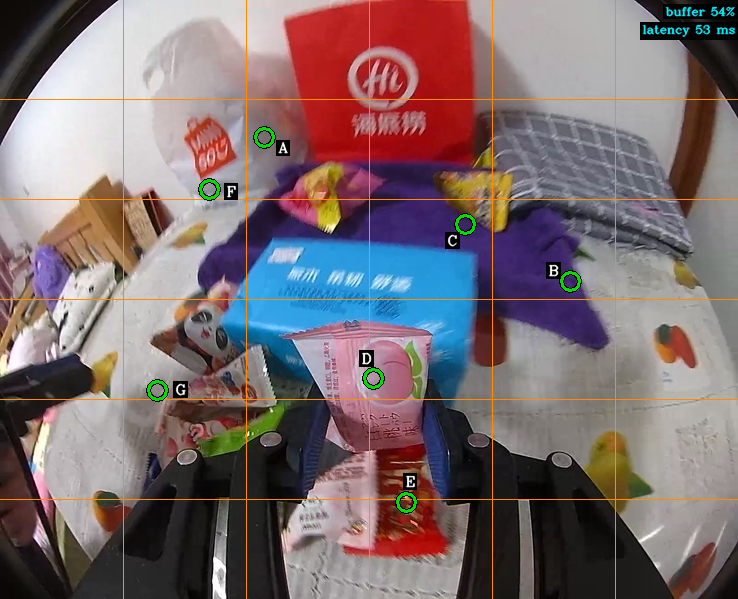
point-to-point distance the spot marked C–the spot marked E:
26.9 centimeters.
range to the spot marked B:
17.9 centimeters.
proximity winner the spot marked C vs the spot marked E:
The spot marked E.
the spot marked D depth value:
10.5 centimeters.
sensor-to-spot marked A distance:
32.6 centimeters.
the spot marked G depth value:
19.7 centimeters.
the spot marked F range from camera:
38.2 centimeters.
